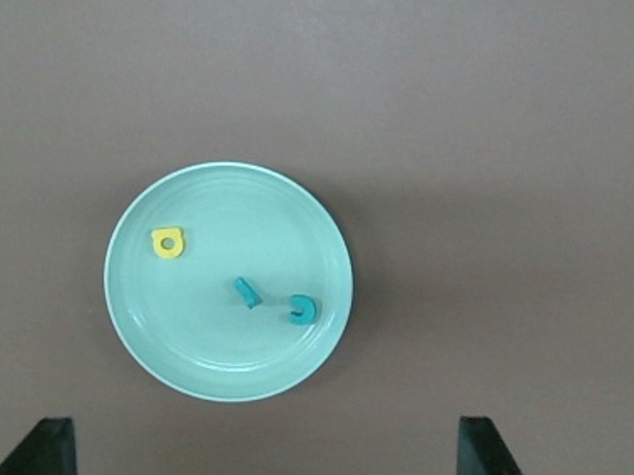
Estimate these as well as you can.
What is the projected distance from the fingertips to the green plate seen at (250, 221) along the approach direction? 36.2 centimeters
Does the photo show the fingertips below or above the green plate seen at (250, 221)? below
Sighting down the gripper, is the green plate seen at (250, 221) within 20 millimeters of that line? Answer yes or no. no
